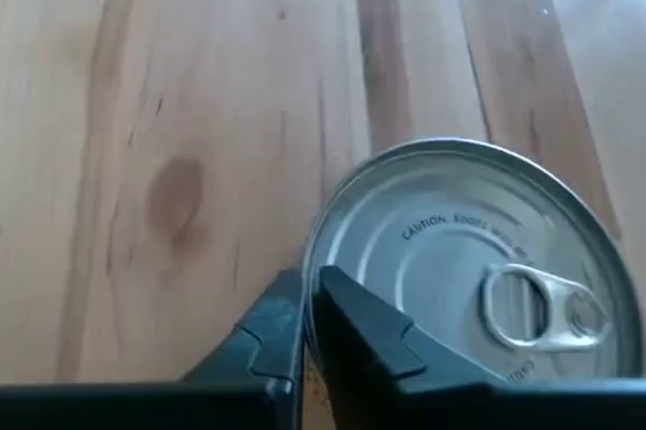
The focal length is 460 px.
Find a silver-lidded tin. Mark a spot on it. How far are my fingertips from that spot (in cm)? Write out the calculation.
Where the fingertips would meet: pixel (317, 286), depth ≈ 10.9 cm
Silver-lidded tin: pixel (455, 227), depth ≈ 13.2 cm
Forward = object depth - fingertip depth = 13.2 - 10.9 = 2.3 cm
Right of the fingertips ≈ 4.2 cm
Down from the fingertips ≈ -1.3 cm
Distance = √(forward² + right² + down²) = √(2.3² + 4.2² + (-1.3)²) = 5.0 cm
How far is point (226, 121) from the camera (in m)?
0.15
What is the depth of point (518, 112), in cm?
16.8
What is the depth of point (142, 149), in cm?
14.6
